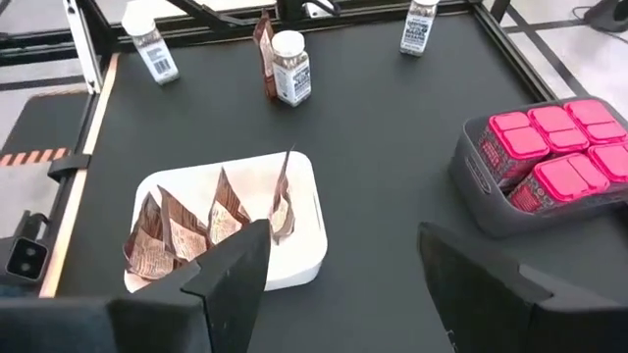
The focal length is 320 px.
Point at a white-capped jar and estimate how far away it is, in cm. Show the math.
Pixel: (290, 62)
Edge pixels: (288, 30), (294, 105)
Size in the image = √((294 - 288)² + (105 - 30)²) = 75 px
True size ≈ 11.0 cm
Distance = focal length · true size / size in the image = 320 · 11.0 / 75 = 46.9 cm
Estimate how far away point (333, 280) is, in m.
0.37
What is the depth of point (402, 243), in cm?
39.1
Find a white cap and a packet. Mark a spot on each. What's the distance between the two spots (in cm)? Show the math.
White cap: pixel (288, 40), depth ≈ 44.3 cm
Packet: pixel (151, 261), depth ≈ 29.4 cm
Gap in the image plane ≈ 29.4 cm
Depth gap = 44.3 - 29.4 = 14.9 cm
Straight-line distance = √(gap in the image plane² + depth gap²) = √(29.4² + 14.9²) = 33.0 cm
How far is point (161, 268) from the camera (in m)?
0.30
